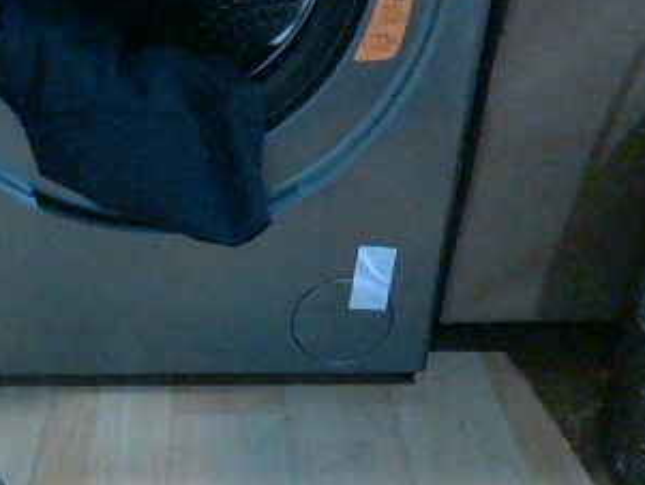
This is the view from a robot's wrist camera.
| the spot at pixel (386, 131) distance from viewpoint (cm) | 86.4 |
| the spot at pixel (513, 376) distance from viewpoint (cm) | 108.6 |
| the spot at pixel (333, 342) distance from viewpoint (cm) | 100.7 |
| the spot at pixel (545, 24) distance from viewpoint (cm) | 87.6 |
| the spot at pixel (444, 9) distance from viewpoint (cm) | 80.3 |
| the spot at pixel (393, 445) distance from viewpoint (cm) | 95.1 |
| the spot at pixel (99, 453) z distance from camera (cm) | 88.2 |
